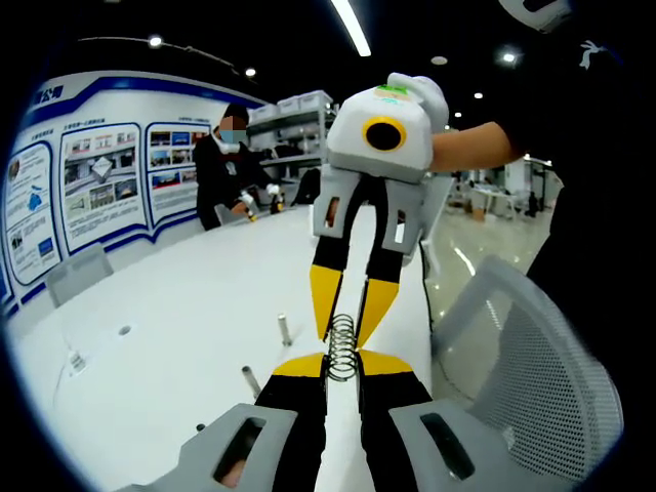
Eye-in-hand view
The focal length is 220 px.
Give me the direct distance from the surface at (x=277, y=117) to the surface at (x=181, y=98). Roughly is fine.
It's about 50 inches.
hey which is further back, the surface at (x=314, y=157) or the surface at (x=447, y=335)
Looks like the surface at (x=314, y=157).
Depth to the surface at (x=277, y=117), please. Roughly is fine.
That's 86 inches.
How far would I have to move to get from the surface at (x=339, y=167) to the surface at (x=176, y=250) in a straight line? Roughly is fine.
Roughly 40 inches in a straight line.
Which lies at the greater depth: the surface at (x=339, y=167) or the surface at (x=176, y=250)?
That would be the surface at (x=176, y=250).
